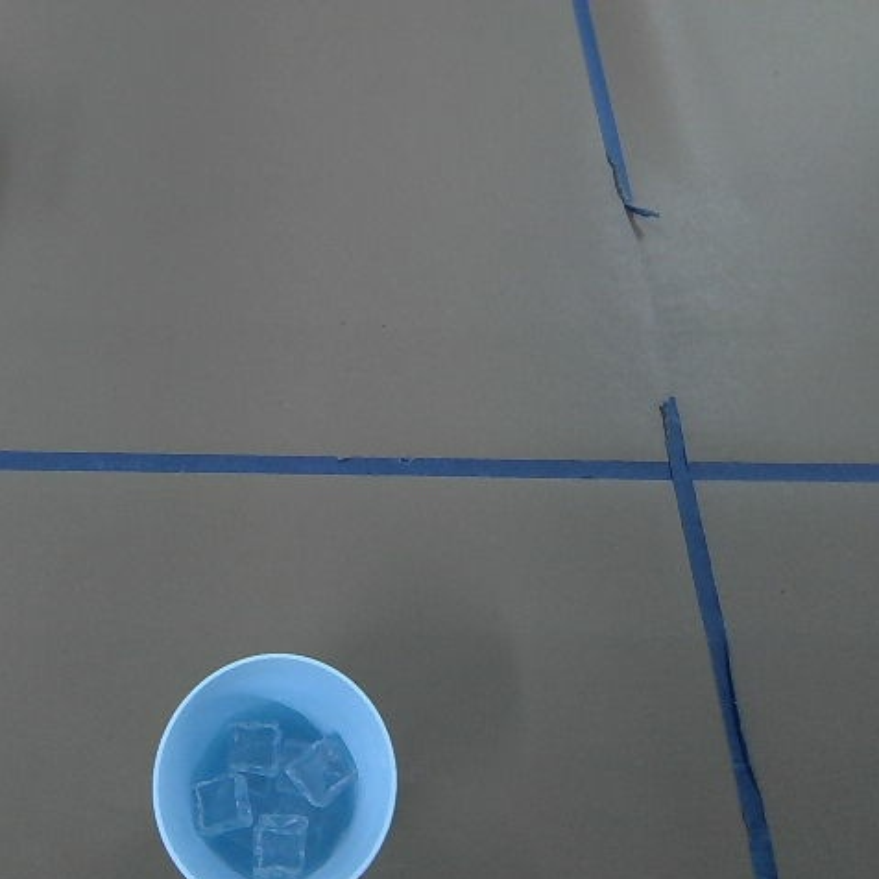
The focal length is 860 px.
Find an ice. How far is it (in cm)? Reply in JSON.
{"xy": [279, 835], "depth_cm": 31.5}
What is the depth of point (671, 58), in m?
0.551
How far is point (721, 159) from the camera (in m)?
0.513
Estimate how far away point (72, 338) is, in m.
0.437
